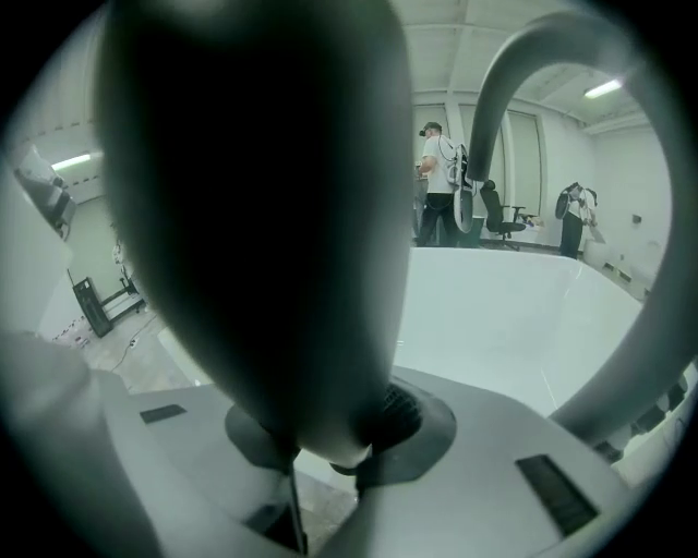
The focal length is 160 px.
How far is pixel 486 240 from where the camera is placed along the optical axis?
7.138 ft
